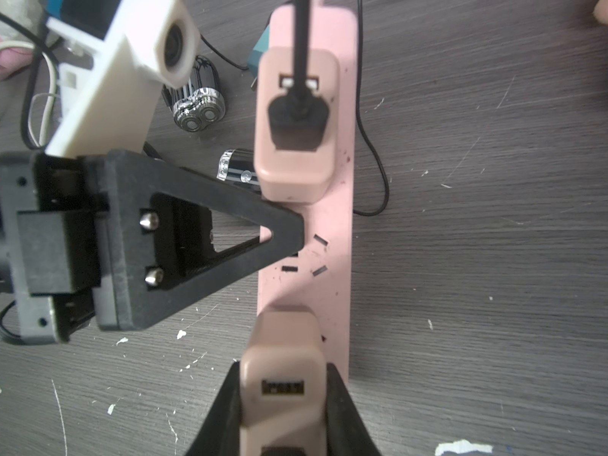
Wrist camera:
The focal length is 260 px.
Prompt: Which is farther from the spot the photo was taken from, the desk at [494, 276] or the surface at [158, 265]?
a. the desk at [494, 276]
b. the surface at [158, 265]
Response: a. the desk at [494, 276]

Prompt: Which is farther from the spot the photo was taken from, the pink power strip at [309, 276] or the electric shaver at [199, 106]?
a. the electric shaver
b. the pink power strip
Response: a. the electric shaver

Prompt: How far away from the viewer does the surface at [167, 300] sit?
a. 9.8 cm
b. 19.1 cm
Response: a. 9.8 cm

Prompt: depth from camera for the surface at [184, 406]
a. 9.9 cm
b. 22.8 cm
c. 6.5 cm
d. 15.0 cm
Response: b. 22.8 cm

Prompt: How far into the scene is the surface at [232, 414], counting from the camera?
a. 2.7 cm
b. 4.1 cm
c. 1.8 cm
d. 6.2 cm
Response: d. 6.2 cm

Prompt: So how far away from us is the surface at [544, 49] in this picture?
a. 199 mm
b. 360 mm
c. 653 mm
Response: a. 199 mm

